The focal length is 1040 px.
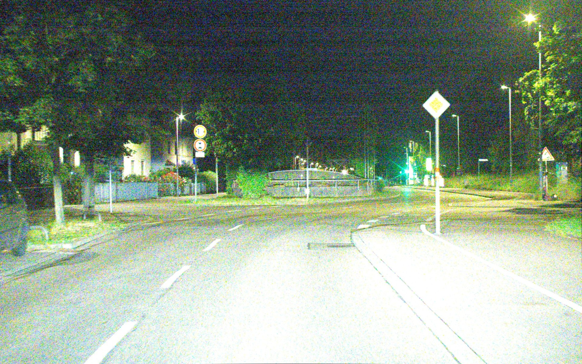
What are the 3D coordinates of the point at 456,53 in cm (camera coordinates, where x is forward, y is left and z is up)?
(2111, -339, 252)

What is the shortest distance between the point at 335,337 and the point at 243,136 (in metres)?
42.7

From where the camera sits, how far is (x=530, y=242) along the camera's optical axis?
18.7 meters

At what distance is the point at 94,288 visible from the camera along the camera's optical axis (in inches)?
519

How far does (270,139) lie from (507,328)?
4176 cm

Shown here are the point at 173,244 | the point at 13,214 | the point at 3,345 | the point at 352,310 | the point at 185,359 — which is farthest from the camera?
the point at 173,244

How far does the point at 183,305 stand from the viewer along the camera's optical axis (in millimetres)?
11228

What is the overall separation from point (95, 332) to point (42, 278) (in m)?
5.55

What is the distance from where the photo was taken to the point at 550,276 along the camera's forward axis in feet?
43.6

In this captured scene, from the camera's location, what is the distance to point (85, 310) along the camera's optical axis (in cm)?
1095

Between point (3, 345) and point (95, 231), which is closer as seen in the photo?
point (3, 345)

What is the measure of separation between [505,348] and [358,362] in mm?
1282

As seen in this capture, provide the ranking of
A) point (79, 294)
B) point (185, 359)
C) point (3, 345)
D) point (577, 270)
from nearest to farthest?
point (185, 359) → point (3, 345) → point (79, 294) → point (577, 270)

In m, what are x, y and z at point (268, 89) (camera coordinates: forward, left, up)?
(51.15, 1.03, 4.37)

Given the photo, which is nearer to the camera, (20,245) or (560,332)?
(560,332)

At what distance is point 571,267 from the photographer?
1426cm

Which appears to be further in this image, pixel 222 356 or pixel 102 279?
pixel 102 279

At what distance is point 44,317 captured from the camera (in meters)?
10.7

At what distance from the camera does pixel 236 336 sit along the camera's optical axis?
9.10m

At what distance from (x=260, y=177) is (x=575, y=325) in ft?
141

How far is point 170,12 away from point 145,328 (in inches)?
1006

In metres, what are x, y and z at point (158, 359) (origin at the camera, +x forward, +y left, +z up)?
(8.04, 1.01, -1.40)

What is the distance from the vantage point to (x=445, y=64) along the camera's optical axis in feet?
71.1
